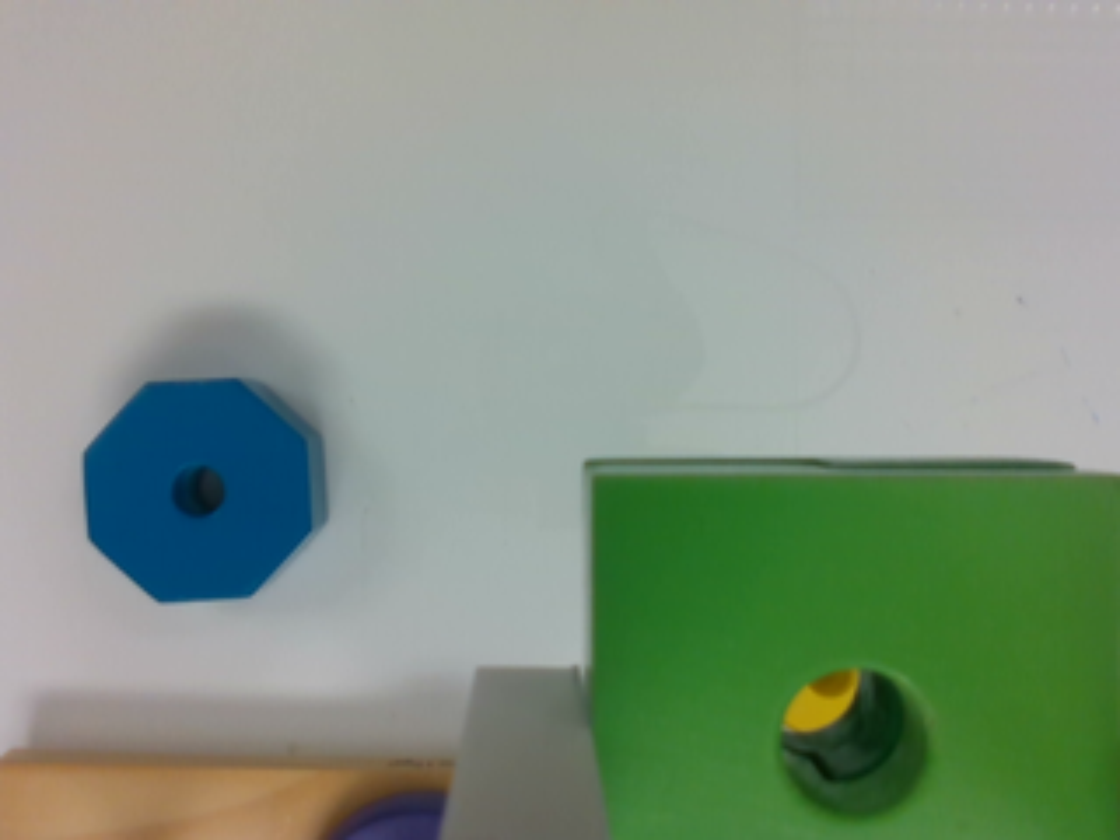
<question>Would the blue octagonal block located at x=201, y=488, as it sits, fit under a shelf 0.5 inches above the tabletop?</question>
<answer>no</answer>
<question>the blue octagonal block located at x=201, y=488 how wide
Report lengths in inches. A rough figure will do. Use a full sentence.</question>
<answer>Side to side, the width of the blue octagonal block located at x=201, y=488 is about 3 inches.</answer>
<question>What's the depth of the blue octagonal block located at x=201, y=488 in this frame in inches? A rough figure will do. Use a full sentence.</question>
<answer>Relative to the camera, the blue octagonal block located at x=201, y=488 sits at a depth of 14 inches.</answer>
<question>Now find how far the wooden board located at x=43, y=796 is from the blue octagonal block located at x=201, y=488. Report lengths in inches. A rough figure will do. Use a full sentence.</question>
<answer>The estimated distance from the wooden board located at x=43, y=796 to the blue octagonal block located at x=201, y=488 is 4 inches.</answer>
